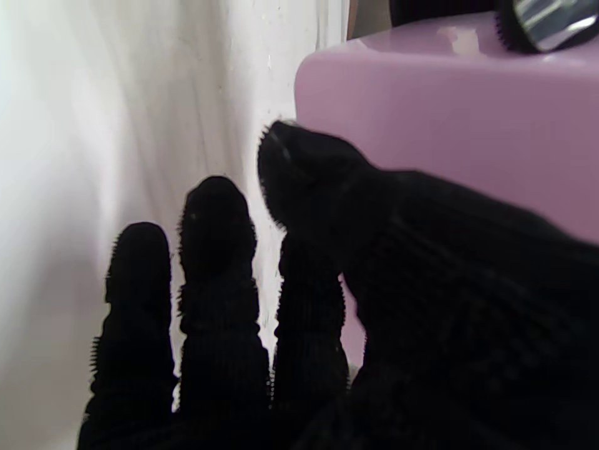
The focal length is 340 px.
From the viewpoint of this photo, the spot at pixel column 165, row 227 is 17.7 cm away.
Of the pair the spot at pixel column 7, row 253 and the spot at pixel column 307, row 33, the one farther out is the spot at pixel column 307, row 33.
The spot at pixel column 57, row 157 lies at roughly 12.0 cm from the camera.
In the comparison between the spot at pixel column 37, row 132 and the spot at pixel column 520, row 187, the closer to the camera is the spot at pixel column 520, row 187.
